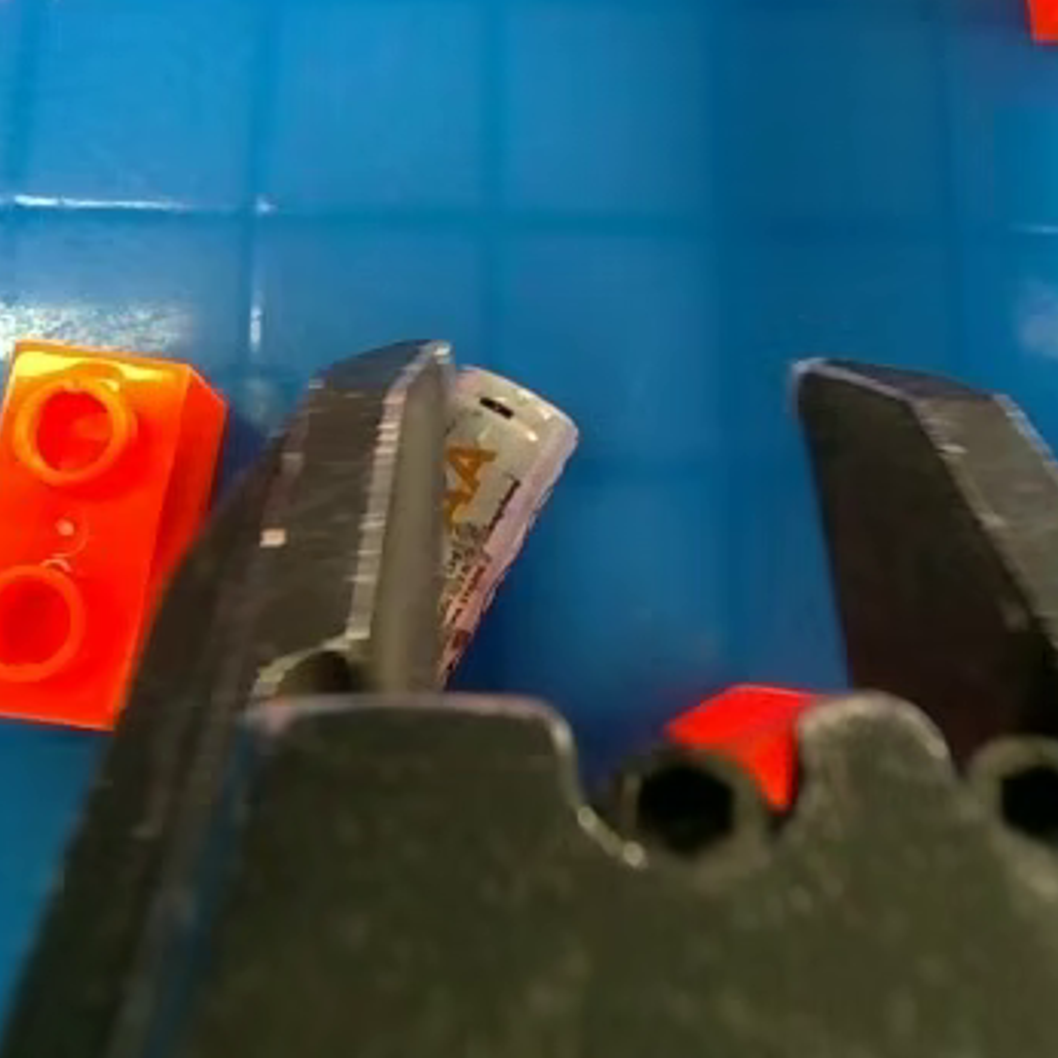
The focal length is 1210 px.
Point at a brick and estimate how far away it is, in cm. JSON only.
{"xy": [71, 530], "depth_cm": 9.7}
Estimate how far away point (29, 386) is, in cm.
9.9
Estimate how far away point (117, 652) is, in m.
0.094
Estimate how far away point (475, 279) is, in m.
0.123
